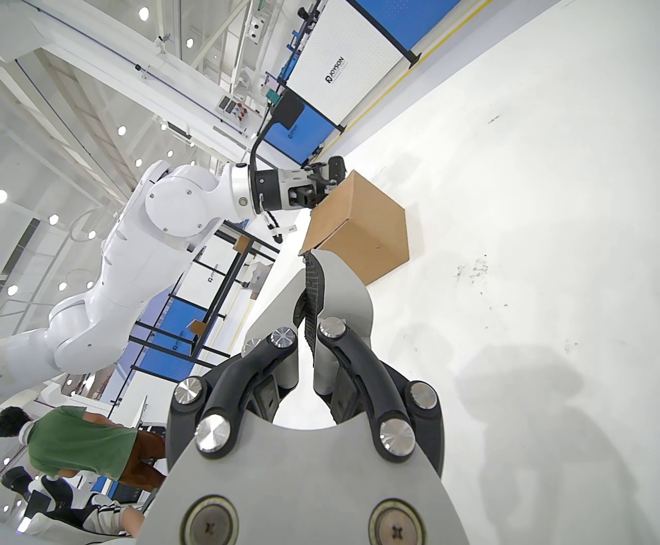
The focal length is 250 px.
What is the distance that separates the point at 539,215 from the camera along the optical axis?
0.153 metres

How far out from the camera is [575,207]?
13.5cm

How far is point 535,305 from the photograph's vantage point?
0.134 metres

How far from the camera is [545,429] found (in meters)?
0.107

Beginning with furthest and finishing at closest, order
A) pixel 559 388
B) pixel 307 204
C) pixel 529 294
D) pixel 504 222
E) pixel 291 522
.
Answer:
pixel 307 204
pixel 504 222
pixel 529 294
pixel 559 388
pixel 291 522

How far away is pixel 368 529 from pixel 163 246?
1.227 ft

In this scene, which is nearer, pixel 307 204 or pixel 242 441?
pixel 242 441

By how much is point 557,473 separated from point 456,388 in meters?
0.061

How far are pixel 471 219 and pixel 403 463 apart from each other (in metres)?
0.202

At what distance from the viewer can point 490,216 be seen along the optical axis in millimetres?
186

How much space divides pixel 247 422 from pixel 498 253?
0.187m

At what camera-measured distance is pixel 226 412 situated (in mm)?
62

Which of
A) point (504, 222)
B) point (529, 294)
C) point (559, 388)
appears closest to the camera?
point (559, 388)

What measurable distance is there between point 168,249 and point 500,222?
37.8 cm

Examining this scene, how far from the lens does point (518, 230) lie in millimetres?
162

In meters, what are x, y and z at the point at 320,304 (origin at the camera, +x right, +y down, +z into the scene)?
(0.002, 0.015, 0.102)

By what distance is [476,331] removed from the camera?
0.158 metres

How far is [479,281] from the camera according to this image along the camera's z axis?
17.1 cm

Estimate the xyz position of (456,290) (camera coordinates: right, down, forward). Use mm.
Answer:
(107, 18, 185)

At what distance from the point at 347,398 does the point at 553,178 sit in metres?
0.198

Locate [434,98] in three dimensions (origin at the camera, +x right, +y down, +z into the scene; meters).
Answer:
(0.177, -0.251, 0.349)

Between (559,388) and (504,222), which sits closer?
(559,388)

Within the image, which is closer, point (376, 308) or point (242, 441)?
point (242, 441)
